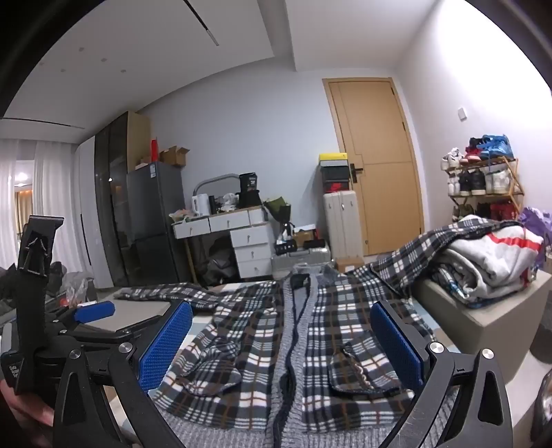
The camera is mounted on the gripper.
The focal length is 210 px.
Less than 4 meters from the camera: is that where the spot at pixel (357, 187) is?
A: Yes
B: No

A

How far from the camera would you say the spot at pixel (332, 135) is?
A: 2.05 meters
B: 0.81 meters
C: 1.29 meters

A

Give me the difference in range between the spot at pixel (318, 186) and the spot at pixel (268, 340), the first being farther.
A: 0.62 meters
B: 0.36 meters
C: 1.79 meters
D: 1.05 meters

C

How far away does the spot at pixel (314, 111) sit from the point where this was shot?
A: 1.05 meters
B: 2.02 meters

B

